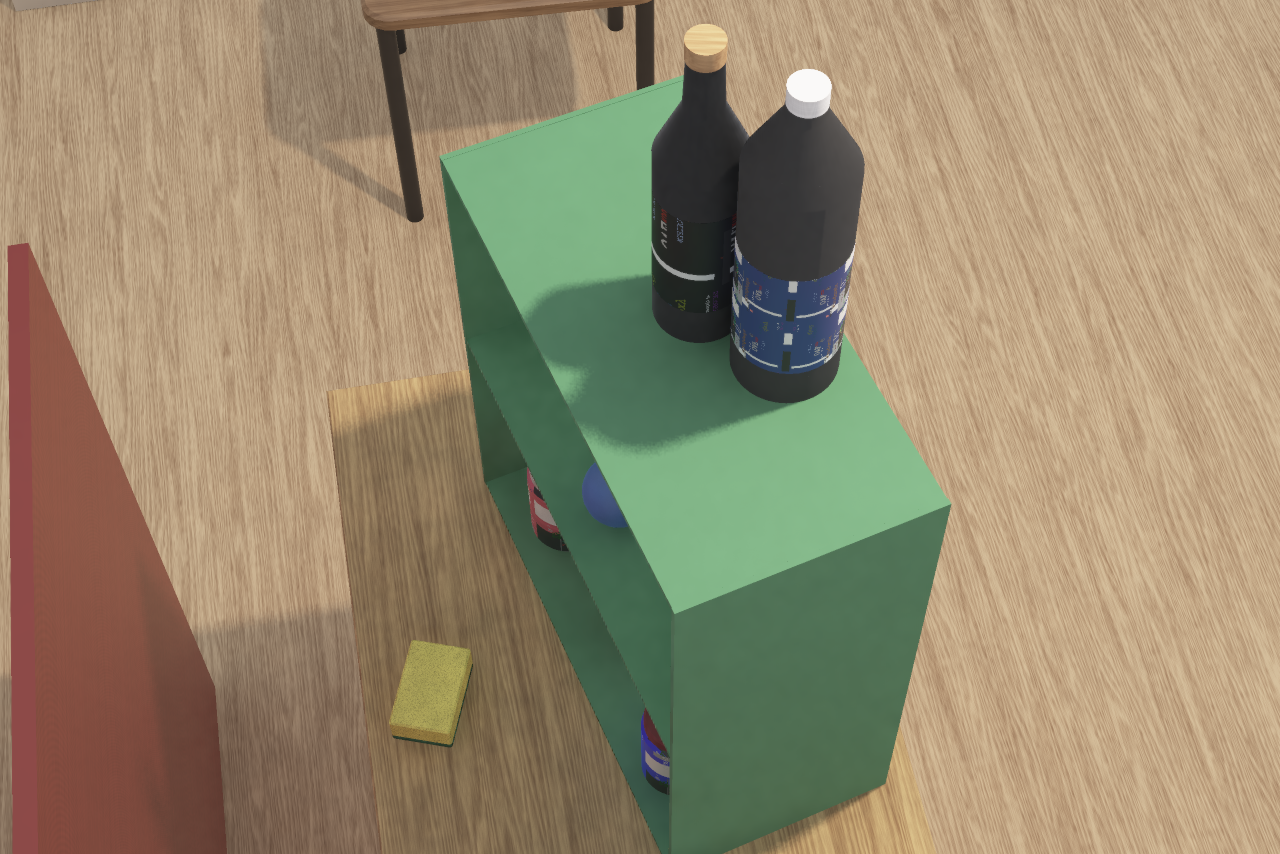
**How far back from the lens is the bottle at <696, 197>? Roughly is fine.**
around 1.4m

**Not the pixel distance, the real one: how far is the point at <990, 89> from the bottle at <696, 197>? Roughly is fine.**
around 2.0m

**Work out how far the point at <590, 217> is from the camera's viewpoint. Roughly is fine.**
around 1.7m

